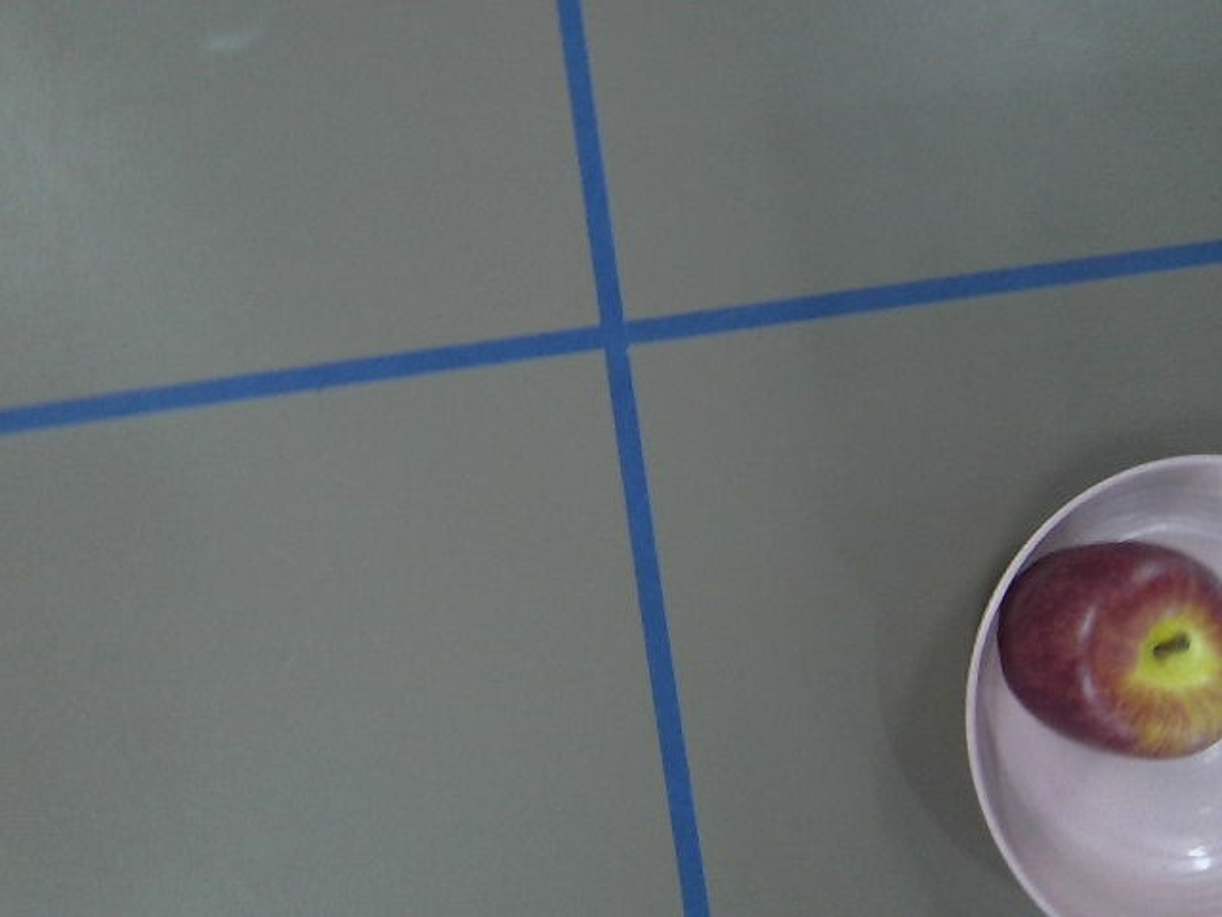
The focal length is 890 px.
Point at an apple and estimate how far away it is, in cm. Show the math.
Location: (1110, 629)
Edges: (1109, 543), (1109, 747)
Size in the image = 747 - 543 = 204 px
Real size ~ 7.1 cm
Depth = focal length * real size / size in the image = 890 * 7.1 / 204 = 31.0 cm
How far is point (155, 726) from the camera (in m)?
0.349
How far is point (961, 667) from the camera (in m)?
0.364
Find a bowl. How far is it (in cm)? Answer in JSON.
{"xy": [1104, 835], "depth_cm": 35.6}
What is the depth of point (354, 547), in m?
0.356
